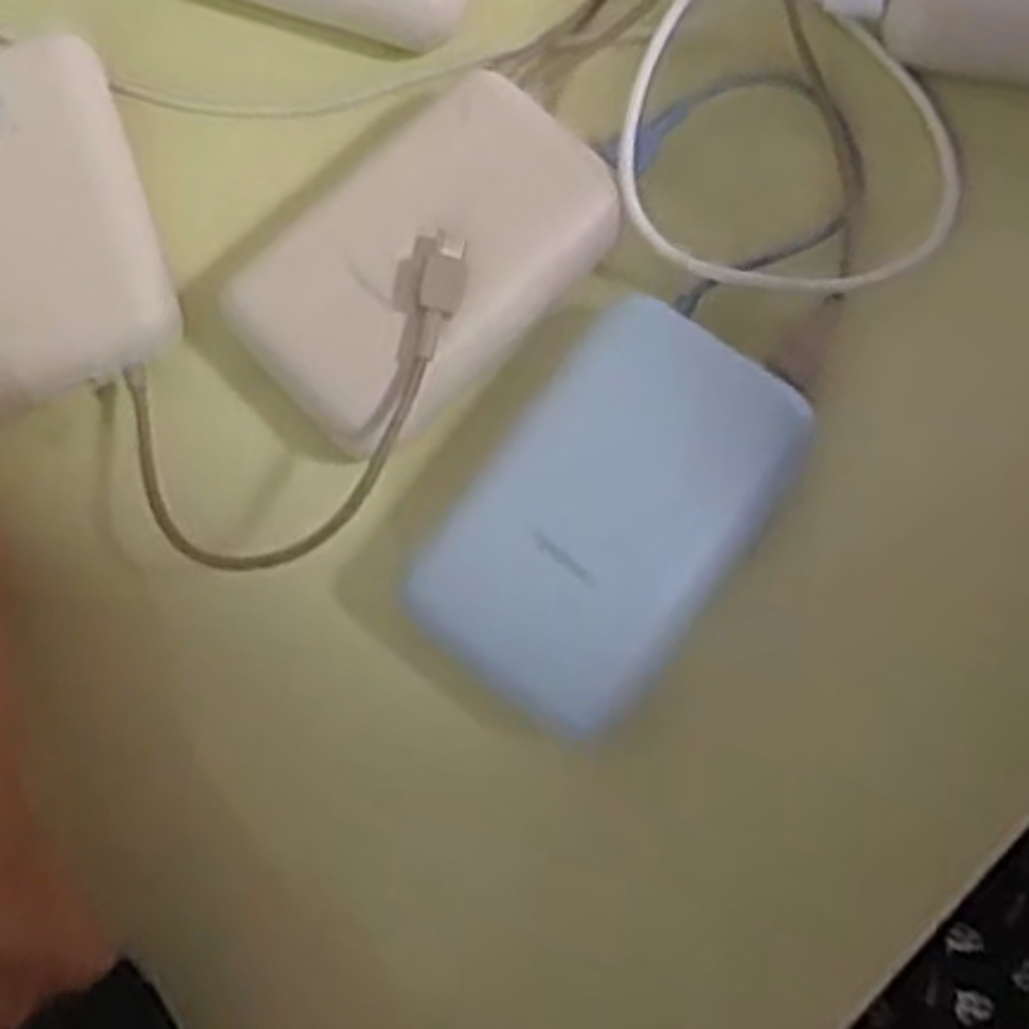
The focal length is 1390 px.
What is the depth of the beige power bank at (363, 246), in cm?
36.8
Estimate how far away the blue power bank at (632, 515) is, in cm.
34.4
